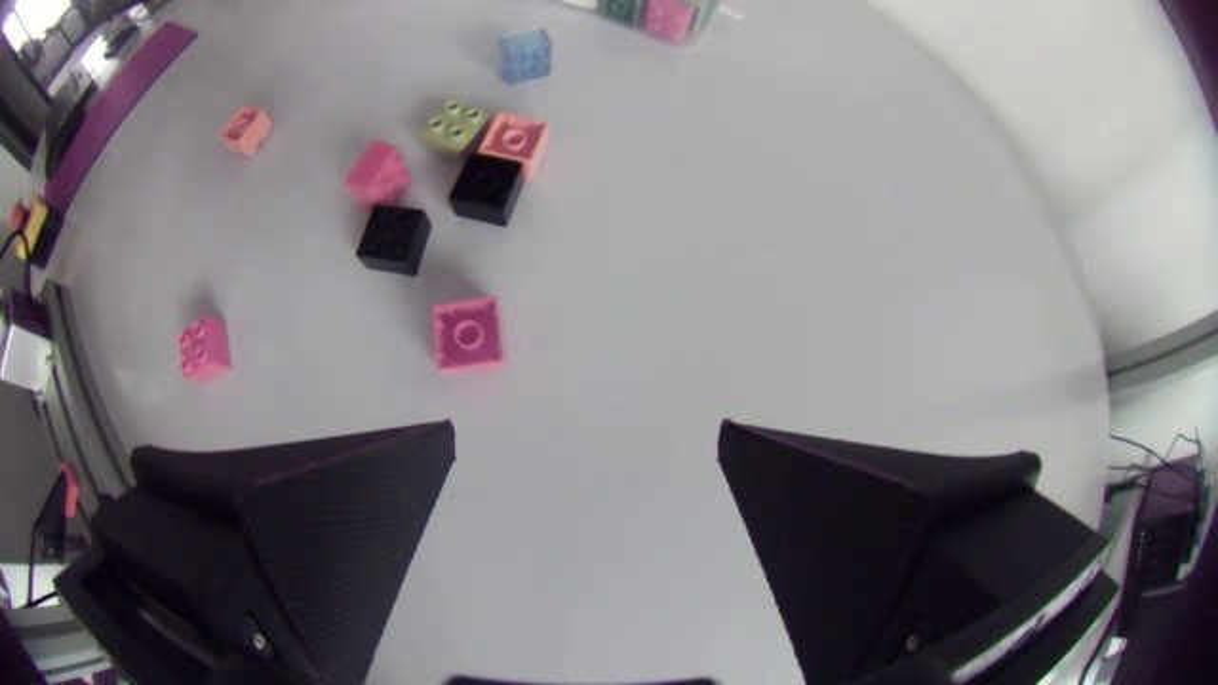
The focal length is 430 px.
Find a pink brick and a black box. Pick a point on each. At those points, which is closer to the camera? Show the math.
Pink brick: pixel (463, 322), depth: about 19.7 cm
Black box: pixel (488, 183), depth: about 21.8 cm
Comparison: 19.7 < 21.8
Closer: pink brick
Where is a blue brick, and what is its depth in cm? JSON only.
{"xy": [526, 46], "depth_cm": 24.0}
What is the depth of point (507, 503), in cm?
19.4
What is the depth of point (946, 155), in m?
0.307
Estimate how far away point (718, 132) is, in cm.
26.9
